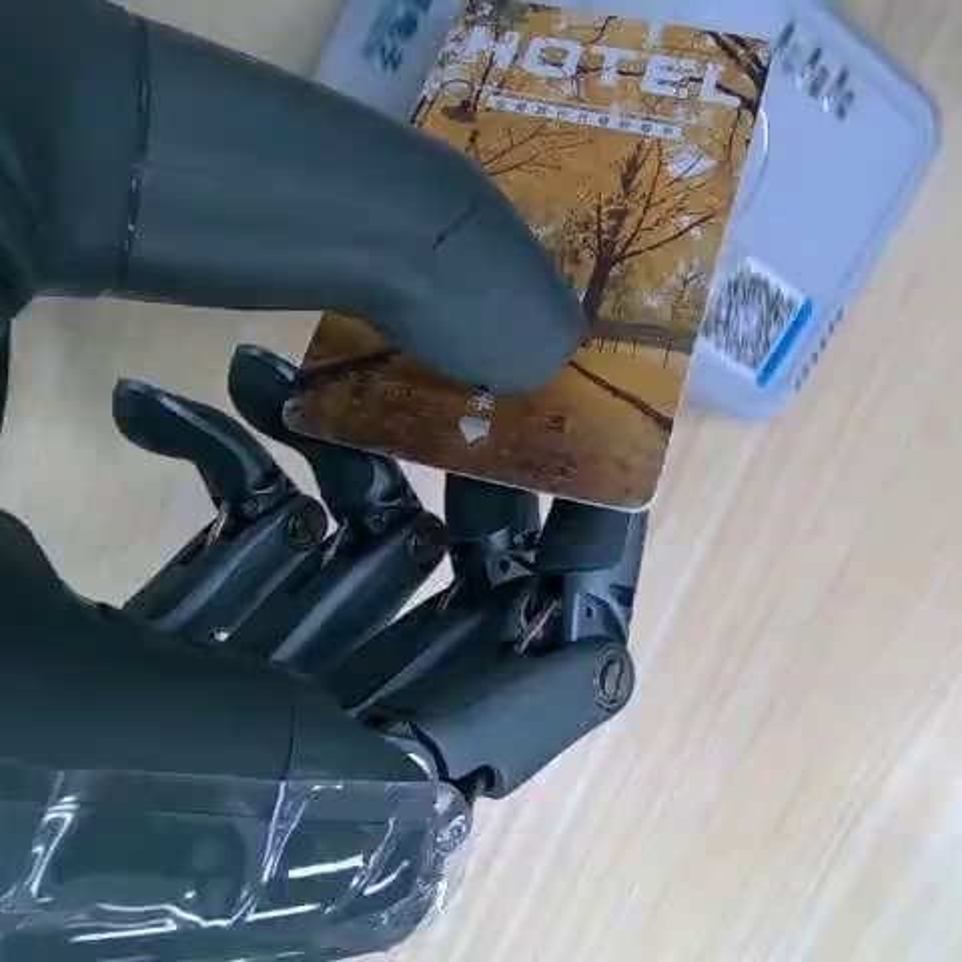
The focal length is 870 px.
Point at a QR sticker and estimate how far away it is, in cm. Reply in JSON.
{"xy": [758, 309], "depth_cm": 20.5}
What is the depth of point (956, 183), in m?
0.241
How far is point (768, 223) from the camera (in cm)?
19.9
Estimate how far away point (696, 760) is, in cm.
27.3
